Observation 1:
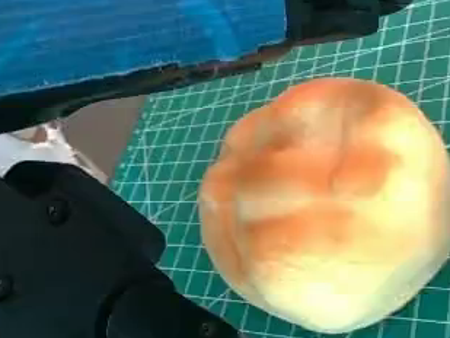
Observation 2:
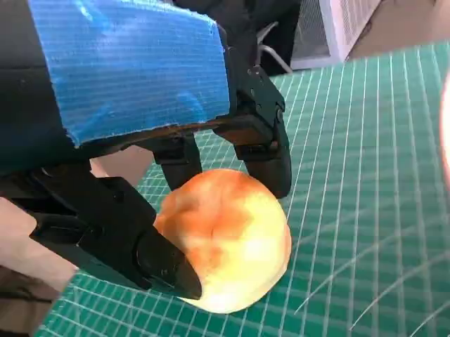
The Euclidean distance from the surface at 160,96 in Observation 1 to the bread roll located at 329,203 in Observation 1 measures 16.6 cm.
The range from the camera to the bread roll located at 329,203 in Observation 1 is 14.2 cm.
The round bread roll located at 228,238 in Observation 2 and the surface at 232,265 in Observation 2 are 1.2 cm apart.
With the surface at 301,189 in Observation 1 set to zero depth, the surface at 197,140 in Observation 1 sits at 11.0 cm.
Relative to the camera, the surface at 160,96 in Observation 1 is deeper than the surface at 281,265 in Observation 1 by 14.7 cm.
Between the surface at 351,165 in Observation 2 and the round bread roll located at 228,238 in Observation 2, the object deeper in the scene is the surface at 351,165 in Observation 2.
